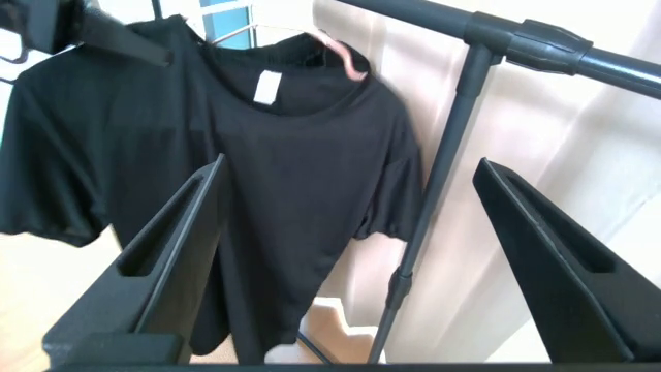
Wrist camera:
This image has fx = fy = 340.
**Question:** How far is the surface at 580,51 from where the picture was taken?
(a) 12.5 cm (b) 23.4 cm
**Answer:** (b) 23.4 cm

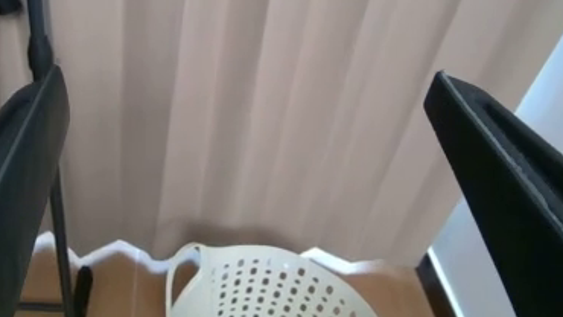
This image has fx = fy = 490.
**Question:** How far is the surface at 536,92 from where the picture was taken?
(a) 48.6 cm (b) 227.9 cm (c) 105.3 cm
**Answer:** (c) 105.3 cm

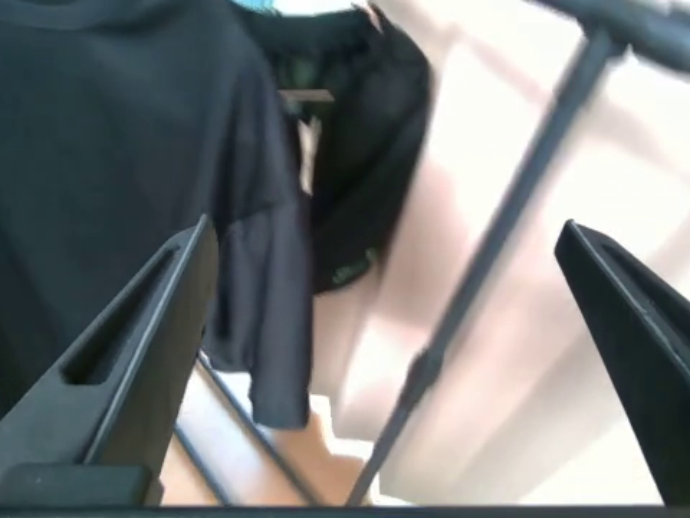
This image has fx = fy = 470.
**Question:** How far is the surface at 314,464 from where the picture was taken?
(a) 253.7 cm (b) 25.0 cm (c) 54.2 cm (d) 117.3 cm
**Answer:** (d) 117.3 cm

